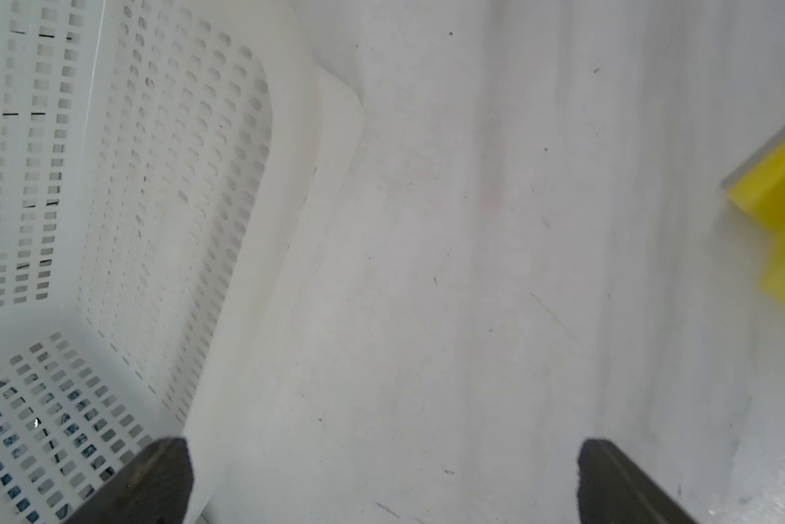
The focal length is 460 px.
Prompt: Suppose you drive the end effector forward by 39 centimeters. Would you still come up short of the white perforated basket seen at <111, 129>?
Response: No

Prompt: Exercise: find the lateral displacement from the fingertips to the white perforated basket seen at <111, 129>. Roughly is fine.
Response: Left 8 inches

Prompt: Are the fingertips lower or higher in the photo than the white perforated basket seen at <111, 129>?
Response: Lower

